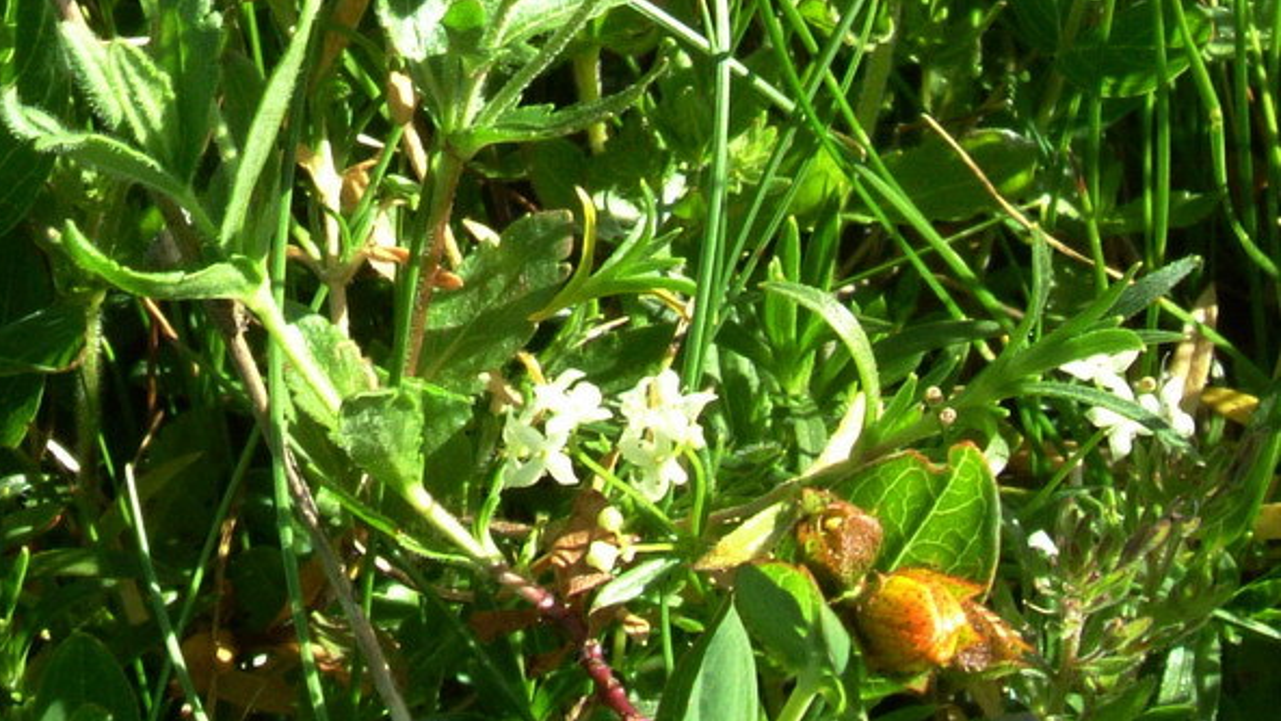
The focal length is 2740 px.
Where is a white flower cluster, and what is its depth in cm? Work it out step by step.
Position in the image: (637, 438)
Edge pixels: (505, 438), (702, 427)
Size in the image = √((702 - 505)² + (438 - 427)²) = 197 px
True size ≈ 1.2 cm
Depth = focal length × true size / size in the image = 2740 × 1.2 / 197 = 16.7 cm
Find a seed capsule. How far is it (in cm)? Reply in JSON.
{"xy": [916, 620], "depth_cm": 16.0}
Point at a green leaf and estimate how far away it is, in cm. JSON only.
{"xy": [271, 109], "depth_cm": 15.2}
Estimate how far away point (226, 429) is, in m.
0.194
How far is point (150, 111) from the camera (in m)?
0.157
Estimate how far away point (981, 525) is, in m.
0.165
